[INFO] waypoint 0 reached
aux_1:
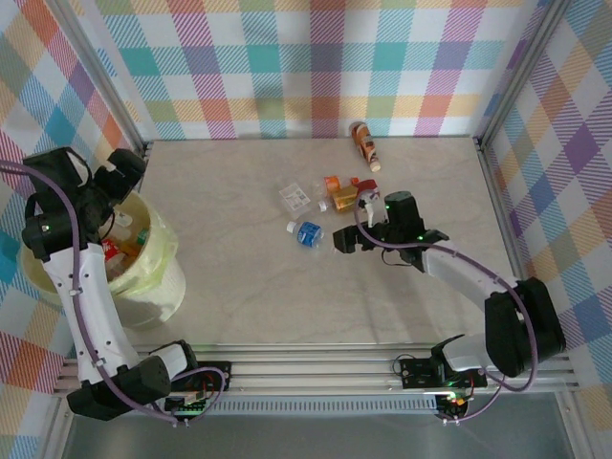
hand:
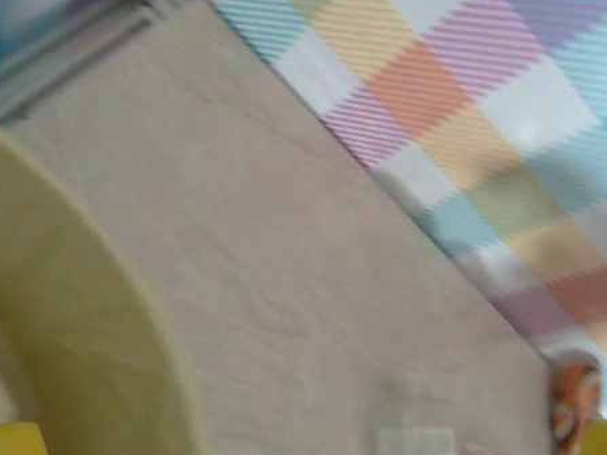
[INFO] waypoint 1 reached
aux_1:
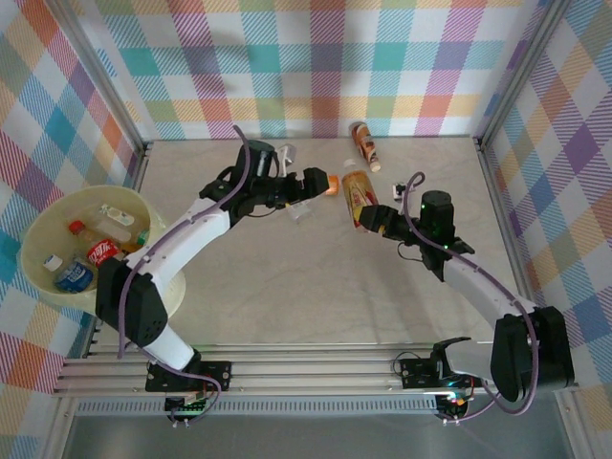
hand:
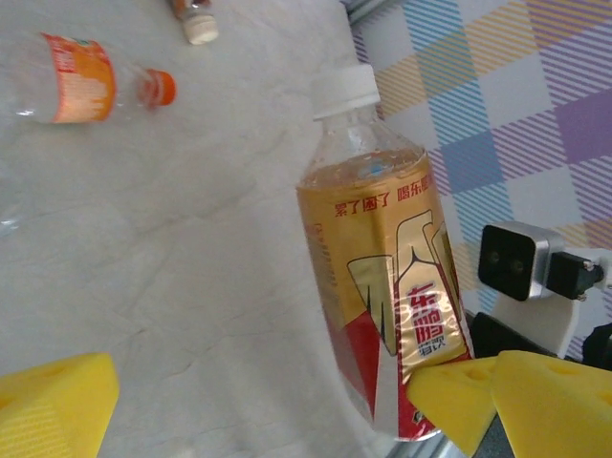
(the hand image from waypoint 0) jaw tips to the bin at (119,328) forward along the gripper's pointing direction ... 6.8 centimetres
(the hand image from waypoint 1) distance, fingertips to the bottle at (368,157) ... 9.9 centimetres
